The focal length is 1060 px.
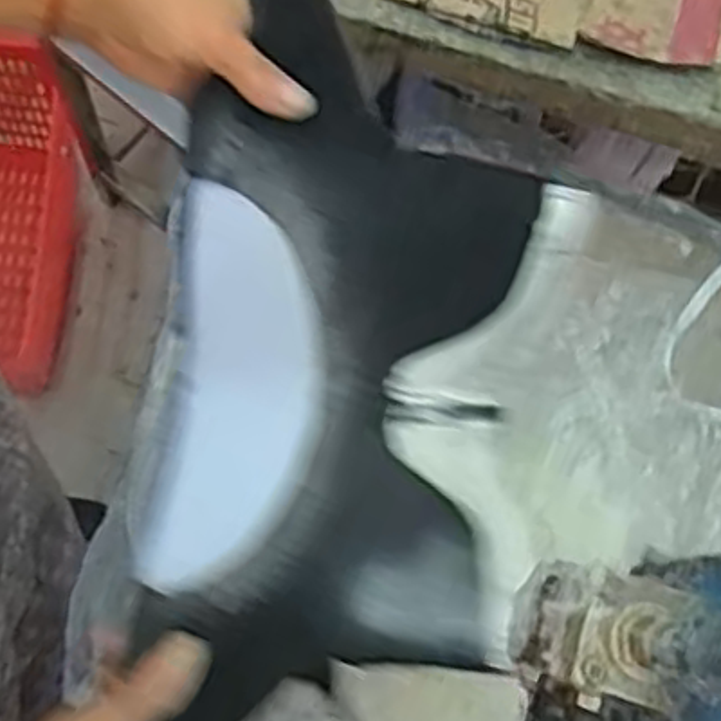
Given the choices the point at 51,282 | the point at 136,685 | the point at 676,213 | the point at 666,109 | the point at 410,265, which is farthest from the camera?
the point at 51,282

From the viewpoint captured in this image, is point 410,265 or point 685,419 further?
point 685,419

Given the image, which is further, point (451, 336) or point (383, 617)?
point (451, 336)

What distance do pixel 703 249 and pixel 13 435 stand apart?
1.556 feet

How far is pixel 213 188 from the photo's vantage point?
49.4 cm

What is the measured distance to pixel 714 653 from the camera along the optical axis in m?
0.25

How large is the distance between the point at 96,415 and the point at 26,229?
0.26 m

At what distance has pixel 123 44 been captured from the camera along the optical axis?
475mm

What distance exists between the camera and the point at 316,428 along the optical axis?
0.51 metres

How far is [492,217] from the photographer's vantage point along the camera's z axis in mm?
501

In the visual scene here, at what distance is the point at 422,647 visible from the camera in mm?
467

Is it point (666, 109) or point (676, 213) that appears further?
point (676, 213)

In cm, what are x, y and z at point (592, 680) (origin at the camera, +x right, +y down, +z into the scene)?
(6.7, 9.2, 30.6)

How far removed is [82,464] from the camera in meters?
1.32

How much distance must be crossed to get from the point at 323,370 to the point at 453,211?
0.317ft

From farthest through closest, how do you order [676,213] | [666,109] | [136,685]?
[676,213] > [666,109] > [136,685]

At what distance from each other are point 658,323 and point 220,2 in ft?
1.31

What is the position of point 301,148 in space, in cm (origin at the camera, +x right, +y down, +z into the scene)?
(-2.7, -9.8, 49.1)

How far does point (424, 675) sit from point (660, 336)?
279 mm

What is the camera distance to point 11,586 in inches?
25.26

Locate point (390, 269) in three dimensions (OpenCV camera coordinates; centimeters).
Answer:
(1.4, -4.3, 50.7)

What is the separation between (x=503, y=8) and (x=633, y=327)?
229 millimetres

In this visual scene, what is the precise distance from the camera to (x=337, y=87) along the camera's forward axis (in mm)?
483
